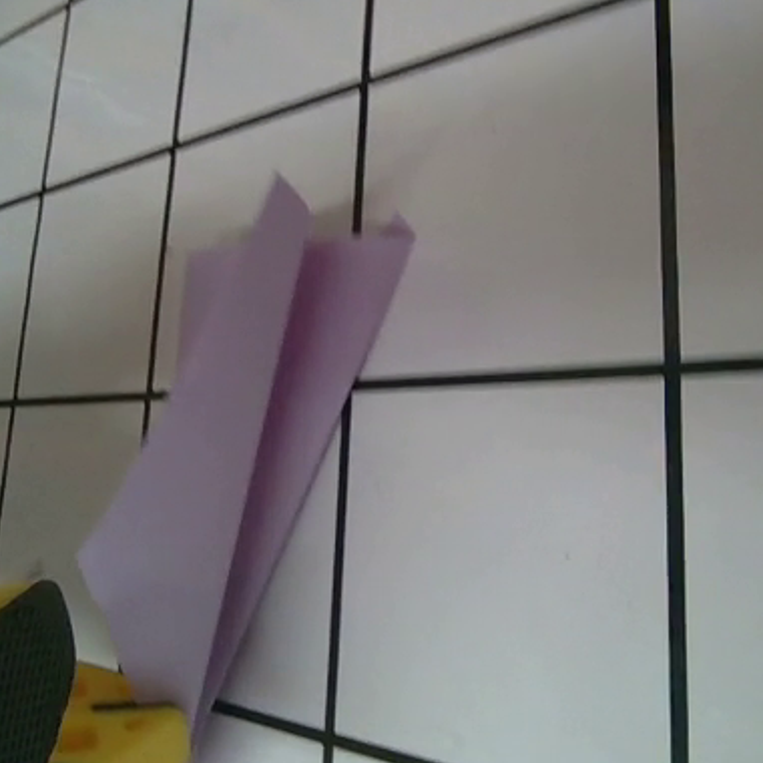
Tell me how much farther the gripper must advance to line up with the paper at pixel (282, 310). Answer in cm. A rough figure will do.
I'd say 13 cm.
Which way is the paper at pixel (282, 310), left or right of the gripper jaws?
For the paper at pixel (282, 310), it's left.
